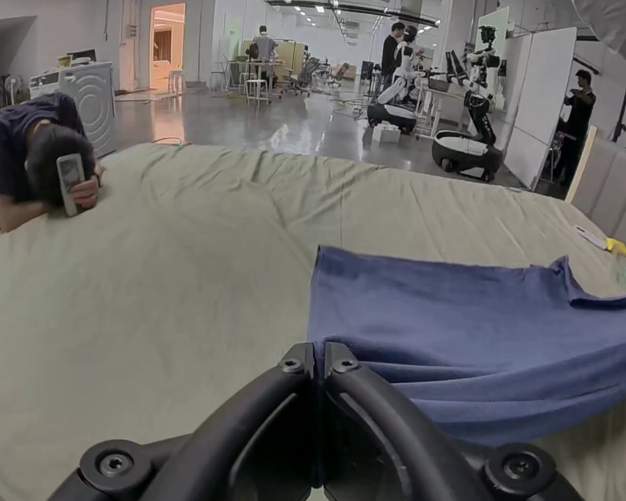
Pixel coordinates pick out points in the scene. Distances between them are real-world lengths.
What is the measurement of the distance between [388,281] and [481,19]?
4.902 metres

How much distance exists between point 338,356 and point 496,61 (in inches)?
114.74

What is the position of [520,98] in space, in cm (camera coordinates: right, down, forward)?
(250.6, -176.2, 254.6)

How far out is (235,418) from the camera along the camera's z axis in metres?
0.067

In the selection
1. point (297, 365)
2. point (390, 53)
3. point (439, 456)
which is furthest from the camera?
point (390, 53)

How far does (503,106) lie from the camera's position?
2948mm

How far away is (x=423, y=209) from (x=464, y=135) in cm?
239.7

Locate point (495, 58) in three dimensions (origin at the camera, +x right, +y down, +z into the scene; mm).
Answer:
(1634, -1665, 1834)

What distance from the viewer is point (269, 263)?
0.511 metres

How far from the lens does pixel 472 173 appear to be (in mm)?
2489

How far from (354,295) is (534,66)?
11.790 ft

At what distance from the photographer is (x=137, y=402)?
0.274 metres

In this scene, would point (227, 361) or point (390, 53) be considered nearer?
point (227, 361)

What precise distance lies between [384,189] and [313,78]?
6227mm

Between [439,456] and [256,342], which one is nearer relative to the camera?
[439,456]

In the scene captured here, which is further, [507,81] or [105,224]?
[507,81]

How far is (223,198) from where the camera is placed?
2.265ft

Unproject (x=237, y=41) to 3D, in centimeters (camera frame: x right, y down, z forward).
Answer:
(-193.8, -513.8, 577.3)

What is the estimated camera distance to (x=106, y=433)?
0.231 metres

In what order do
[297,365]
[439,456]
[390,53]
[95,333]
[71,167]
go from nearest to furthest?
[439,456], [297,365], [95,333], [71,167], [390,53]

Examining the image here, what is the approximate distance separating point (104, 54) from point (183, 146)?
703.6 cm

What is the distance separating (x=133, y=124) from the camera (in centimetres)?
336.5

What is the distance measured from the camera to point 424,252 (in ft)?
1.925
